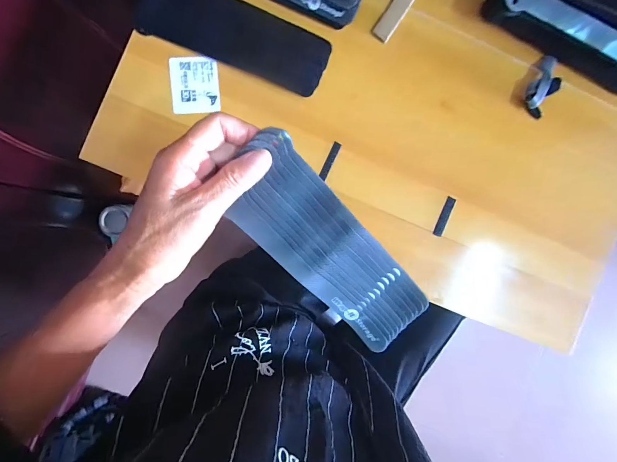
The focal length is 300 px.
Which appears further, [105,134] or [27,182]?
[27,182]

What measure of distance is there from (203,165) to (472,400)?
5.020ft

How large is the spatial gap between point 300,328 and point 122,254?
0.769 ft

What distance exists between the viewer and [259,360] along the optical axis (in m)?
0.31

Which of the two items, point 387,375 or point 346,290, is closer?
point 346,290

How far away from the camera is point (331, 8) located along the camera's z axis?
0.32 meters

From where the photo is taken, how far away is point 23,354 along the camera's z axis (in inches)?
7.73

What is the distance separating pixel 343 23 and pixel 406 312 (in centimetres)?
30.8

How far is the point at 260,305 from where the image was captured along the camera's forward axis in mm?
365

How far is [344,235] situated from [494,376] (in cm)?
130.5

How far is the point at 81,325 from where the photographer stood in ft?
0.64

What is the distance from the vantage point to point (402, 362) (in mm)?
417

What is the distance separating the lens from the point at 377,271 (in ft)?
0.84

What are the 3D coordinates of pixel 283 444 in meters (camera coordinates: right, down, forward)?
(-0.016, 0.138, 0.197)

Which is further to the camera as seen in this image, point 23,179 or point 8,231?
point 8,231

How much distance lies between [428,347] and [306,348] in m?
0.19

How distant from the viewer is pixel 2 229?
52.2 centimetres

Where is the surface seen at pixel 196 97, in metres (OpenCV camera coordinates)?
(-0.121, -0.144, 0.328)

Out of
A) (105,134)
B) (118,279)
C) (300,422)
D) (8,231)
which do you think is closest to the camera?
(118,279)

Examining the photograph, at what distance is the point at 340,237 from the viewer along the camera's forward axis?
241 millimetres

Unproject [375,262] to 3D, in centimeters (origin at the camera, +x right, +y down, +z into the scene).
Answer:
(5.5, 2.6, 25.3)

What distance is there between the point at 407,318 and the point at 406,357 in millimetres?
184

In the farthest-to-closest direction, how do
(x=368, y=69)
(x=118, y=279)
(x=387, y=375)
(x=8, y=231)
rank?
(x=8, y=231) > (x=387, y=375) > (x=368, y=69) > (x=118, y=279)
